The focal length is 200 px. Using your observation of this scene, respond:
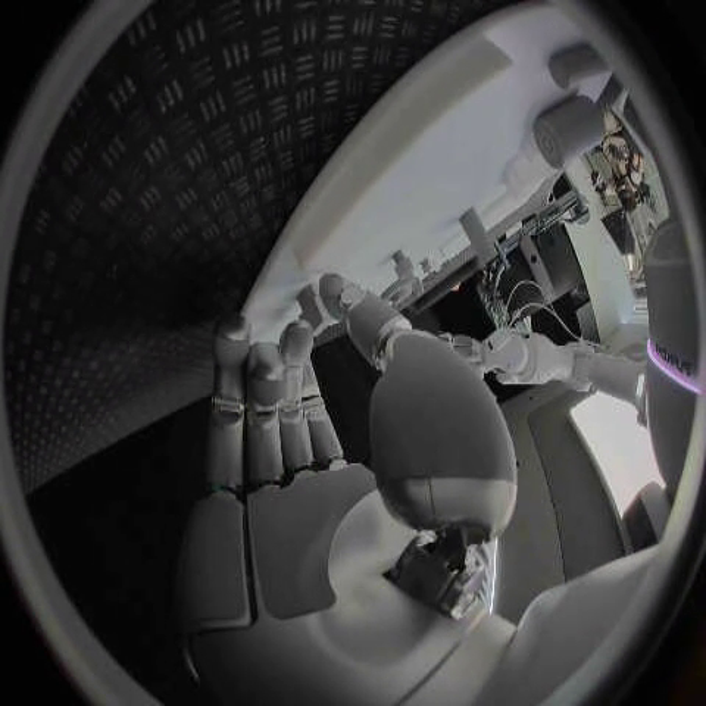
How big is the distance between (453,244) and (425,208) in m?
0.184

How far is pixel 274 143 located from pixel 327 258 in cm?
4.6

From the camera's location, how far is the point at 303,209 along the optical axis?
7.3 centimetres

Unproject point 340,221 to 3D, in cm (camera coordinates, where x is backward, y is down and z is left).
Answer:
(-7.0, -4.0, 0.2)

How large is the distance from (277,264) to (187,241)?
0.043m

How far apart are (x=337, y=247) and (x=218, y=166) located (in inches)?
2.16

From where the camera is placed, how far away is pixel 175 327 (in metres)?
0.083

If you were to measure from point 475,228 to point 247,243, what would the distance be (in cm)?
15.8

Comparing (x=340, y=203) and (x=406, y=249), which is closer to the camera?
(x=340, y=203)

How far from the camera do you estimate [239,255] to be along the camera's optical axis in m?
0.078

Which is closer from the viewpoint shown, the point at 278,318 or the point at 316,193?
the point at 316,193

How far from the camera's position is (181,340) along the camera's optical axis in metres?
0.095

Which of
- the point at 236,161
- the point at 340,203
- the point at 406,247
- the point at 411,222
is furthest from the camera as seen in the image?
the point at 406,247

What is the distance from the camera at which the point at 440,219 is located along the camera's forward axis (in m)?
0.119

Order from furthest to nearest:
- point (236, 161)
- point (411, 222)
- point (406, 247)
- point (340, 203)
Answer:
point (406, 247) → point (411, 222) → point (340, 203) → point (236, 161)

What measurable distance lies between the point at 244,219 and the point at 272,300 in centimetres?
5.3

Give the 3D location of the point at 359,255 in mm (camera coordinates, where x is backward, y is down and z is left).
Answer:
(-104, -43, -7)

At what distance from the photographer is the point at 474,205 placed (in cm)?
12.5

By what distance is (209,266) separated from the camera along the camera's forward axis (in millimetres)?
71

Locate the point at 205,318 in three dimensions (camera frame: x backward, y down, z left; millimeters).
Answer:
(-96, -16, 81)

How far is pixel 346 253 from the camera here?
0.093 metres

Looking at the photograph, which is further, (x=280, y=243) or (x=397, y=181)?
(x=280, y=243)

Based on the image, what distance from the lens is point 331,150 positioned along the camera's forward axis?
0.199ft
